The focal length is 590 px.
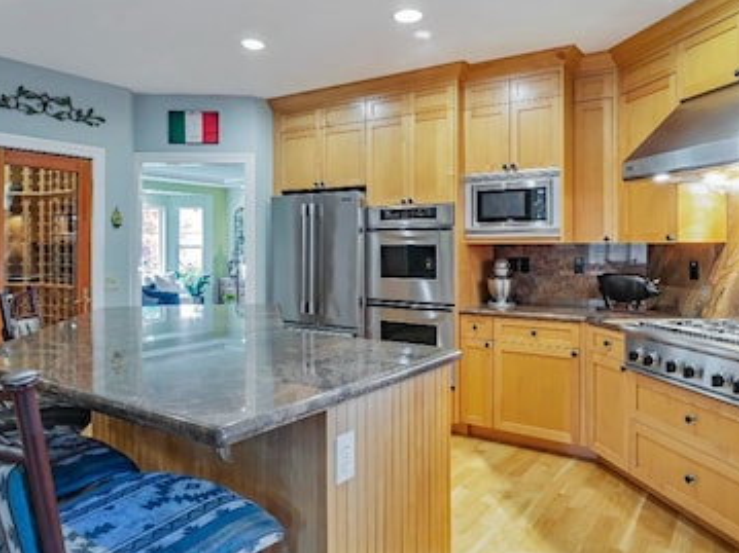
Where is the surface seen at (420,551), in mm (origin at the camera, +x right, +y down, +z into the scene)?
(152, 814, 1811)

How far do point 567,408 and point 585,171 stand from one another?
1.50 m

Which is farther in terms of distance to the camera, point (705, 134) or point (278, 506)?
point (705, 134)

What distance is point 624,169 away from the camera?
10.2 ft

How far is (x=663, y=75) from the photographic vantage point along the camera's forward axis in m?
3.21

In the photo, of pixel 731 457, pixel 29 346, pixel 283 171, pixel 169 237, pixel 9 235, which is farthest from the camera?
pixel 169 237

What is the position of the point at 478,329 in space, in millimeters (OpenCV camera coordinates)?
(728, 349, 3979)

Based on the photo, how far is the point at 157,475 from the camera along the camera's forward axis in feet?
4.97

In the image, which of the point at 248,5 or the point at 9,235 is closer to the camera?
the point at 248,5

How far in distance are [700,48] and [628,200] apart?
95cm

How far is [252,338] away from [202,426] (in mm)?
1158

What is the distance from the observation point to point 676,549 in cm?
263

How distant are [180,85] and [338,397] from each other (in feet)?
12.5

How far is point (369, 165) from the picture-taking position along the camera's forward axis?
14.5 feet

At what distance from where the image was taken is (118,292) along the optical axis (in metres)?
4.60

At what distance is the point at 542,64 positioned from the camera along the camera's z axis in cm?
372

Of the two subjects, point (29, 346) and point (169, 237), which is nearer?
point (29, 346)

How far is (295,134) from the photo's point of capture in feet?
15.8

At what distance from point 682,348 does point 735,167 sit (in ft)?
2.75

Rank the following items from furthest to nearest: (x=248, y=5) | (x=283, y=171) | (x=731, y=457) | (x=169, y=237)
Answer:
(x=169, y=237) → (x=283, y=171) → (x=248, y=5) → (x=731, y=457)

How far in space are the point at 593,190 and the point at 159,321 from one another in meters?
2.71

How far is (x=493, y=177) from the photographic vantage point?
395cm

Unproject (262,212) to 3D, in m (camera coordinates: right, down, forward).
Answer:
(-0.89, -0.54, 4.85)
